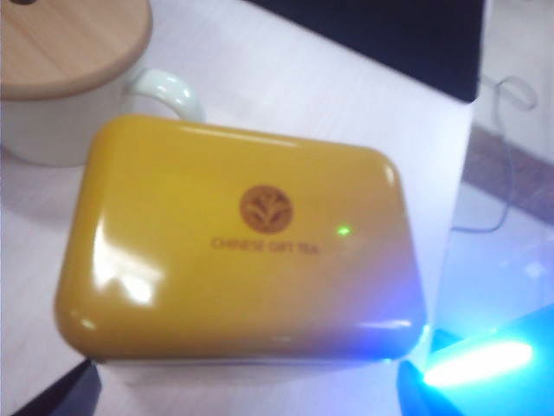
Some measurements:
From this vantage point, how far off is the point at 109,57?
169 mm

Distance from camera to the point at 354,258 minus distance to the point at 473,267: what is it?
-1145 mm

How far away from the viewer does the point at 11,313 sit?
190 mm

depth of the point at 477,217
1335 mm

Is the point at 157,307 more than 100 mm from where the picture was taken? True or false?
false

